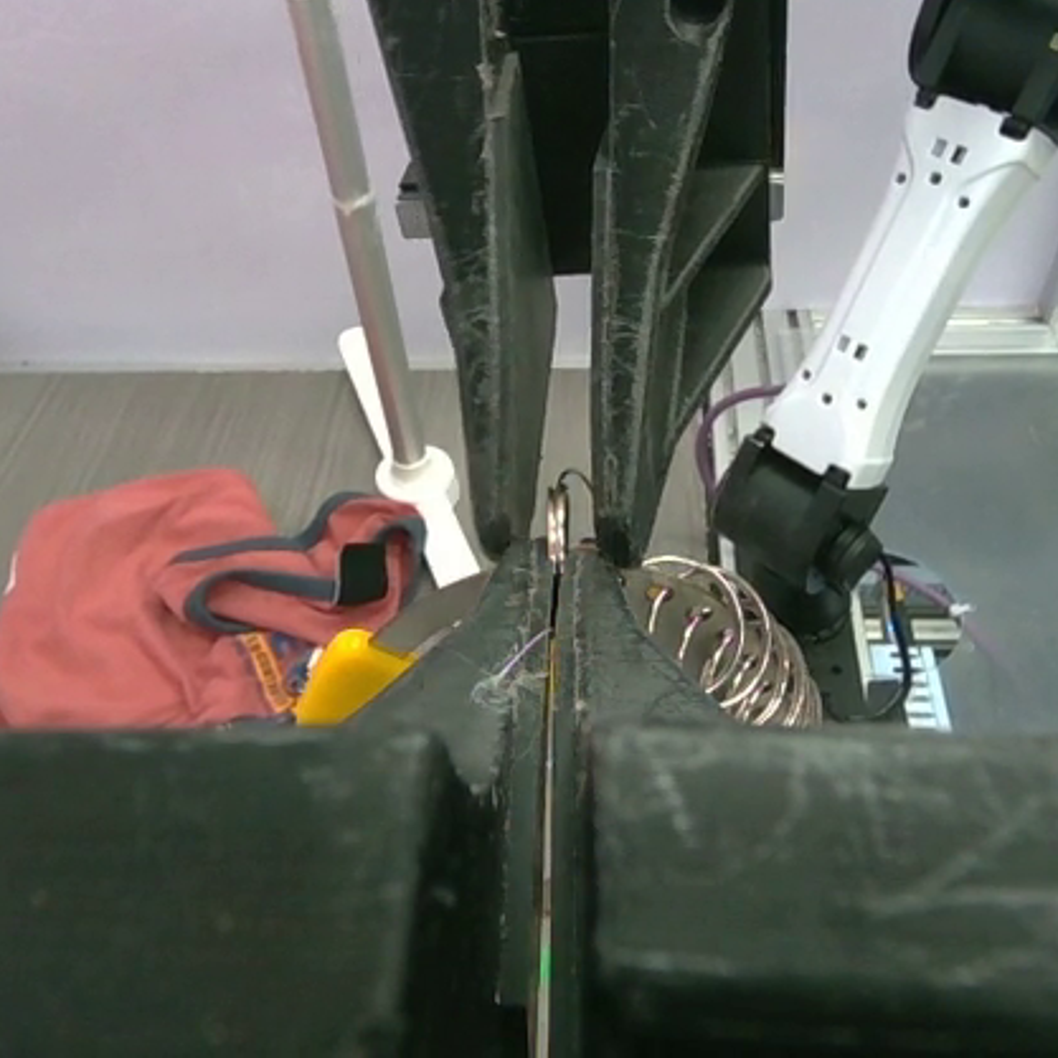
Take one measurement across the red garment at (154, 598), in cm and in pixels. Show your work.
Real size ≈ 26.8 cm
Edges: (6, 598), (404, 598)
Apparent size = 404 - 6 = 398 px
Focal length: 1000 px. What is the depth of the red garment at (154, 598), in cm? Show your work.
Depth = focal length · real size / apparent size = 1000 · 26.8 / 398 = 67.3 cm
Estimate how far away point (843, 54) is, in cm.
70.5
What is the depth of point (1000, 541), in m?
0.670
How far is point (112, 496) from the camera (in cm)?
70.7
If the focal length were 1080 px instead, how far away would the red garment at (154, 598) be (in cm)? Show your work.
Depth = focal length · real size / apparent size = 1080 · 26.8 / 398 = 72.7 cm
